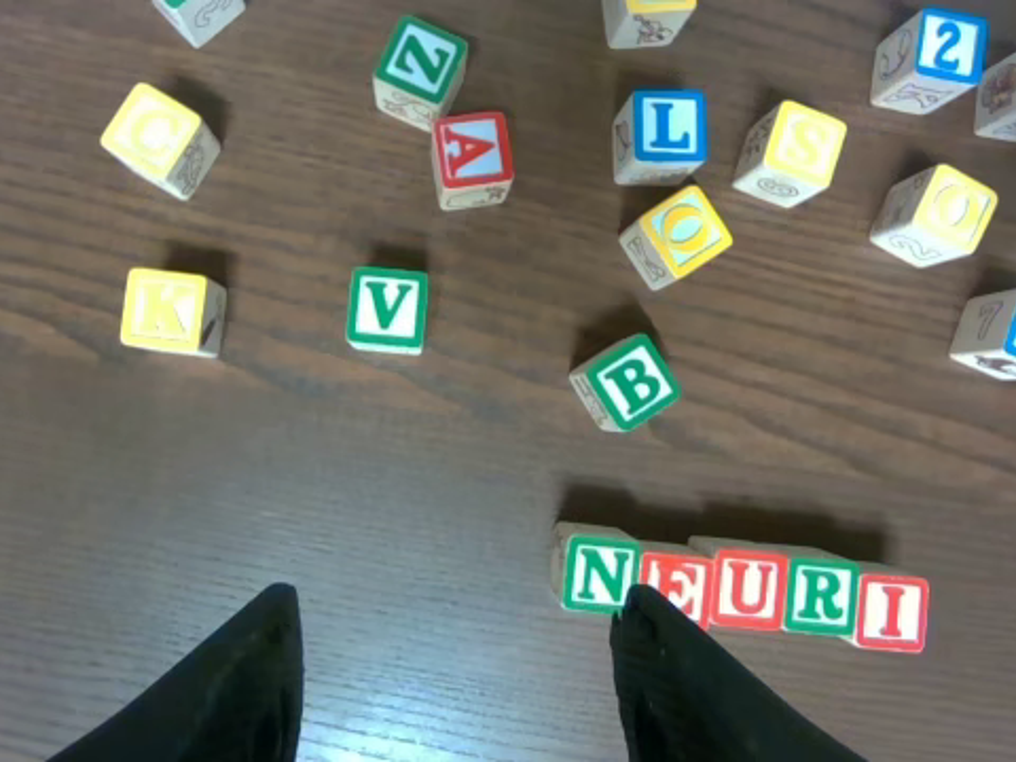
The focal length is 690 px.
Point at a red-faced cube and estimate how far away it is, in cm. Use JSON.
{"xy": [475, 161], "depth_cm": 27.3}
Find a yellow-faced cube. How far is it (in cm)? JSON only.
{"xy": [794, 144], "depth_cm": 28.2}
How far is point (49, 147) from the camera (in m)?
0.293
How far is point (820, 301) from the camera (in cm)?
31.1
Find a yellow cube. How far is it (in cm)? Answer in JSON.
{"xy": [672, 242], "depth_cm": 27.7}
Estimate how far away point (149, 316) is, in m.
0.263
